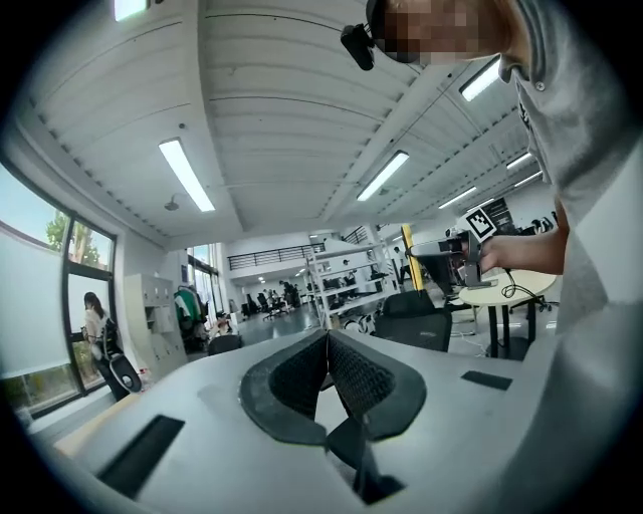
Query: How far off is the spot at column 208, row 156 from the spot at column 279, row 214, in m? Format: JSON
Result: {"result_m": 2.04}
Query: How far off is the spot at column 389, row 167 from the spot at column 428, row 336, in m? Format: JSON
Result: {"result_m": 2.07}
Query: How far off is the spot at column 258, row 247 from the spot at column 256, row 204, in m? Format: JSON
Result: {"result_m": 2.74}
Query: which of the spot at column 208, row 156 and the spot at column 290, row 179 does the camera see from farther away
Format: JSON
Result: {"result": "spot at column 290, row 179"}
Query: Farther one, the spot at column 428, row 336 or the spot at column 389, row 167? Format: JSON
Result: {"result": "spot at column 389, row 167"}
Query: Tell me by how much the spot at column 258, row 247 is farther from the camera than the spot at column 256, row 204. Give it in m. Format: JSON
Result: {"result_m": 2.45}
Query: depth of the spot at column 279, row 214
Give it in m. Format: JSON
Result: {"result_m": 3.22}
